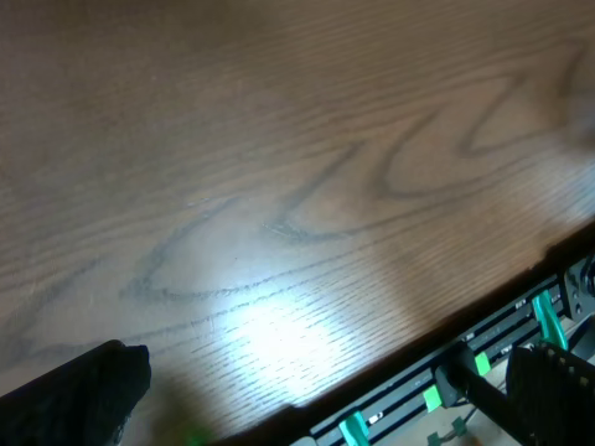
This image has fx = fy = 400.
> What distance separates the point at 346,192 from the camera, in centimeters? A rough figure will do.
~34 centimeters
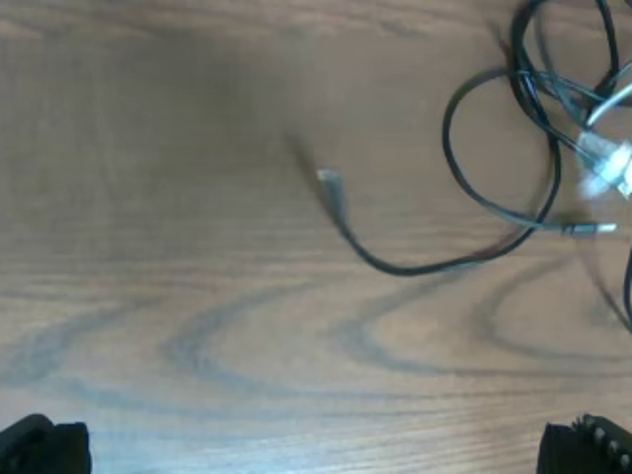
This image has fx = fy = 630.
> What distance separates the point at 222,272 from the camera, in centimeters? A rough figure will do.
~41 centimeters
